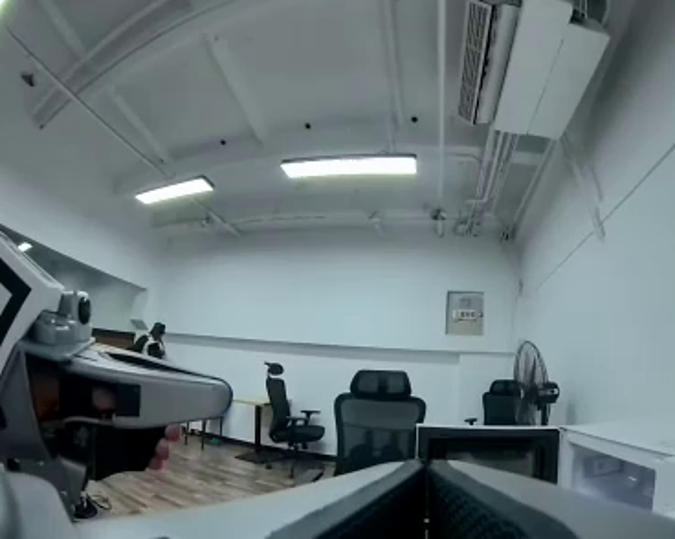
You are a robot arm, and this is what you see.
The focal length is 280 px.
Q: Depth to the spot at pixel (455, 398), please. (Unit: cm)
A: About 266.2 centimetres.
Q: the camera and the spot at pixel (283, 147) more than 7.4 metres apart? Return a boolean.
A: false
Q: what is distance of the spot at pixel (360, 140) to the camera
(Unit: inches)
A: Around 108.9 inches.
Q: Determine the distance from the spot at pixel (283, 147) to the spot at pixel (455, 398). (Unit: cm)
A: Roughly 334.3 centimetres.
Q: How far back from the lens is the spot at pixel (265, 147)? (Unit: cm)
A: The spot at pixel (265, 147) sits about 309.1 centimetres away.
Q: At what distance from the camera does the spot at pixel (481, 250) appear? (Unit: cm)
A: About 314.4 centimetres.
